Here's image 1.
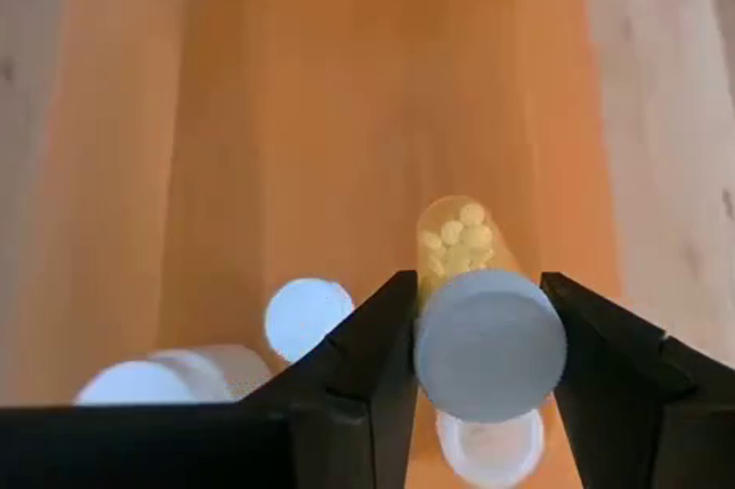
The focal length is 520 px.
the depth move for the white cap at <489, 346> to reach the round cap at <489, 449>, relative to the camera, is farther
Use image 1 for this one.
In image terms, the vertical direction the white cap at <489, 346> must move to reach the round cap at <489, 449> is down.
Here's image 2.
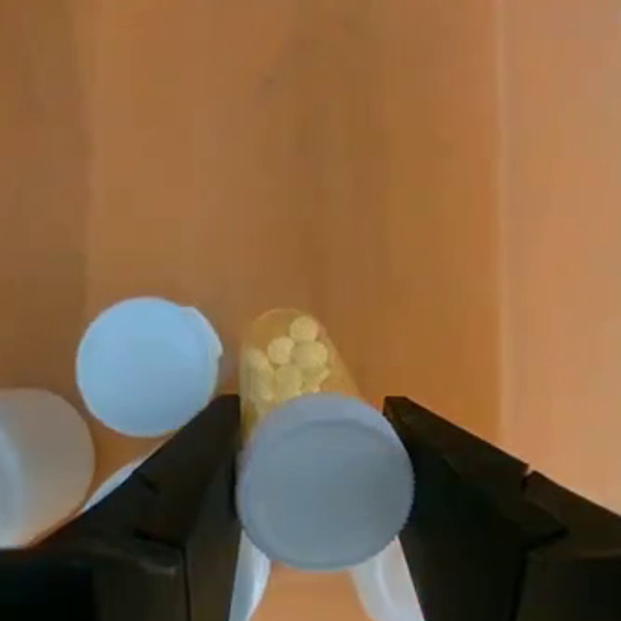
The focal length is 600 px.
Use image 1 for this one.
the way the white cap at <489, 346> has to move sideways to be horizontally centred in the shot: left.
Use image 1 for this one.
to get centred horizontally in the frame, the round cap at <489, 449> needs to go left.
